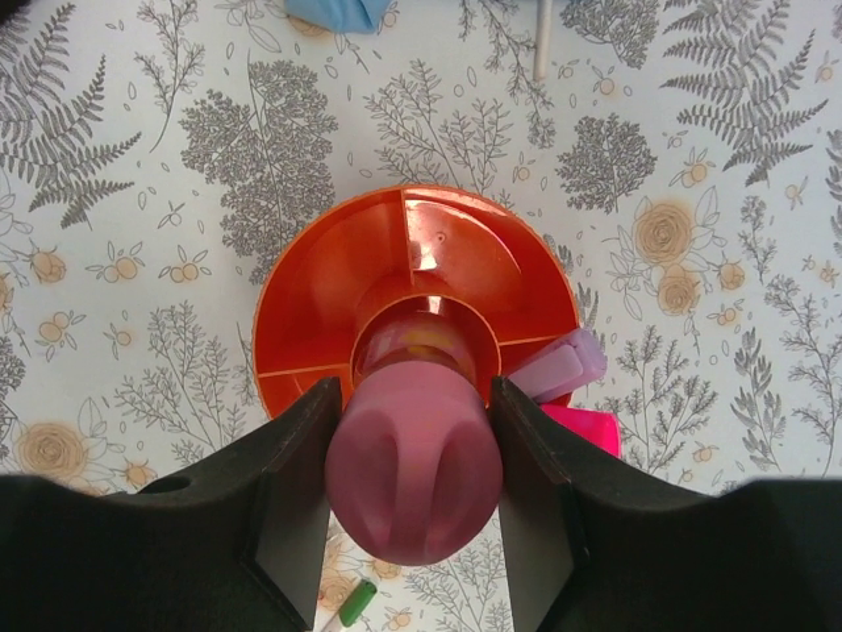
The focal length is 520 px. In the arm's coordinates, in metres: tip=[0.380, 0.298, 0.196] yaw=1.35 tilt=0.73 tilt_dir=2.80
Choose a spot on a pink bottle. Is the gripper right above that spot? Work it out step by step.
Pink bottle: pixel (413, 468)
Where the gripper would land: (416, 388)
Error right in the picture ≈ -0.005 m
Error up in the picture ≈ -0.003 m
Picture right, in the arm's axes = (cos(yaw), sin(yaw)) = (cos(1.35), sin(1.35)) = (0.219, 0.976)
Picture up, in the arm's axes = (-sin(yaw), cos(yaw)) = (-0.976, 0.219)
Move = error right × picture right + error up × picture up = -0.005 × (0.219, 0.976) + (-0.003) × (-0.976, 0.219) = (0.002, -0.006) m
Goal = tip + move = (0.380, 0.298) + (0.002, -0.006) = (0.382, 0.292) m
Length of the move = √(0.002² + (-0.006)²) = 0.006 m
Lined up (within 0.02 m)? 0.006 < 0.02, so yes
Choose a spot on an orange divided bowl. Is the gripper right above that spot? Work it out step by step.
Orange divided bowl: pixel (390, 246)
Where the gripper would land: (416, 388)
Error right in the picture ≈ -0.003 m
Error up in the picture ≈ 0.040 m
Picture right, in the arm's axes = (cos(yaw), sin(yaw)) = (cos(1.35), sin(1.35)) = (0.219, 0.976)
Picture up, in the arm's axes = (-sin(yaw), cos(yaw)) = (-0.976, 0.219)
Move = error right × picture right + error up × picture up = -0.003 × (0.219, 0.976) + 0.040 × (-0.976, 0.219) = (-0.040, 0.006) m
Goal = tip + move = (0.380, 0.298) + (-0.040, 0.006) = (0.340, 0.304) m
Length of the move = √((-0.040)² + 0.006²) = 0.040 m
Lined up (within 0.02 m)? 0.040 ≥ 0.02, so no
